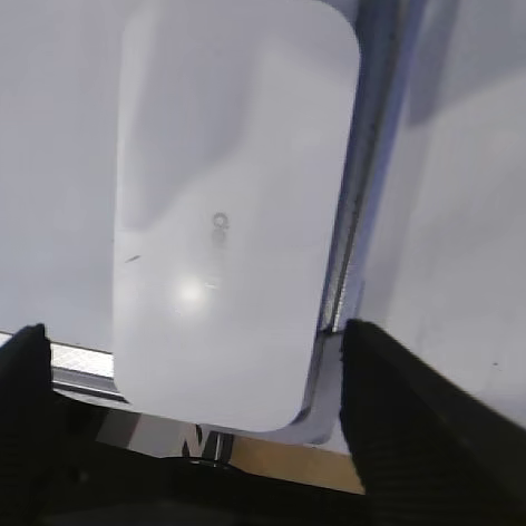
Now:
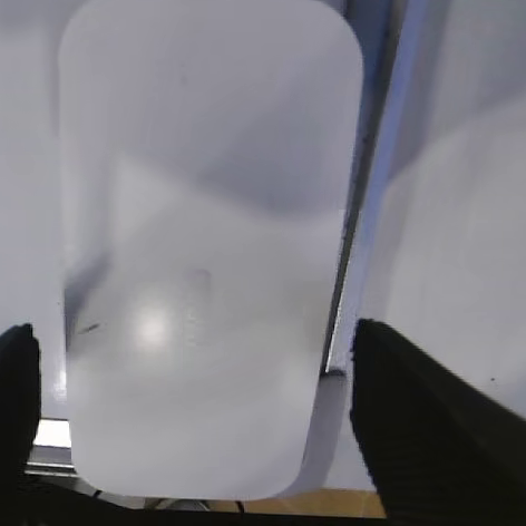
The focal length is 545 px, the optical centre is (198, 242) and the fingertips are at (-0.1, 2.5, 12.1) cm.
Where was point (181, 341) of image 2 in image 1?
[203, 281]
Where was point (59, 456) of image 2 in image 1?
[104, 384]
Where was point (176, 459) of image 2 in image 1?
[196, 385]
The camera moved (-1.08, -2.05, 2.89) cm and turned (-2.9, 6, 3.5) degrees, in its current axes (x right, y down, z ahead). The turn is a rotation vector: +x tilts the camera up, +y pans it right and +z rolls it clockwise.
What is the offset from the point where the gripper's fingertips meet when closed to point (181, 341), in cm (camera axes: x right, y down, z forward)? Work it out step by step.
Same point in image 1: (203, 281)
Lens distortion: small
With the camera's turn undone = (203, 281) rotated by (2.9, -6, -3.5) degrees = (147, 255)
Disparity in y = 255 - 341 = -86 px
Pixels from centre = 255 - 242 = 13 px
Depth = (focal length * move down - pixels from centre * move ahead) / disparity = (545 * (-2.05) - 13 * 2.89) / (-86) = (-1117.25 - 37.57) / (-86) = -1154.82 / (-86) = 13.4 cm
Right of the camera = (x - centre x) * depth / focal length = (181 - 198) * 13.4 / 545 = -0.4 cm
Down from the camera = (y - centre y) * depth / focal length = (341 - 242) * 13.4 / 545 = 2.4 cm
From the fingertips = (right, down, depth) - fingertips = (-0.4, 2.4, 13.4) - (-0.1, 2.5, 12.1) = (-0.3, -0.1, 1.3) cm
Between the fingers? maybe
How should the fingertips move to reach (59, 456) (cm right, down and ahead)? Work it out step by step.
Same point in image 1: (104, 384)
Lens distortion: small
With the camera's turn undone = (104, 384) rotated by (2.9, -6, -3.5) degrees = (54, 365)
Disparity in y = 365 - 456 = -91 px
Pixels from centre = 365 - 242 = 123 px
Depth = (focal length * move down - pixels from centre * move ahead) / disparity = (545 * (-2.05) - 123 * 2.89) / (-91) = (-1117.25 - 355.47) / (-91) = -1472.72 / (-91) = 16.2 cm
Right of the camera = (x - centre x) * depth / focal length = (59 - 198) * 16.2 / 545 = -4.1 cm
Down from the camera = (y - centre y) * depth / focal length = (456 - 242) * 16.2 / 545 = 6.4 cm
From the fingertips = (right, down, depth) - fingertips = (-4.1, 6.4, 16.2) - (-0.1, 2.5, 12.1) = (-4.0, 3.9, 4.1) cm
Between the fingers? no
